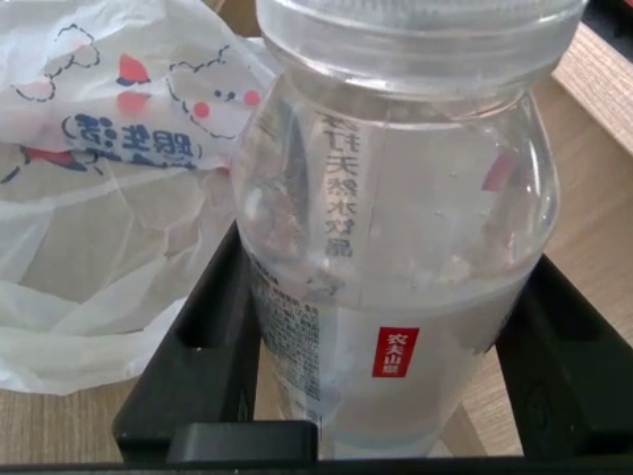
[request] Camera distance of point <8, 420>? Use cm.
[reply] roughly 19.7 cm
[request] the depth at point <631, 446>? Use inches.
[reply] roughly 2.5 in
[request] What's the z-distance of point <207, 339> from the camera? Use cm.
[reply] roughly 8.7 cm
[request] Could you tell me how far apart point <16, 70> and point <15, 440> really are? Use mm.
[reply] roughly 200 mm
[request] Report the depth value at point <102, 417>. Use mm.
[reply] roughly 222 mm
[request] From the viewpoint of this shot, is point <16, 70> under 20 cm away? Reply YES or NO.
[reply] NO
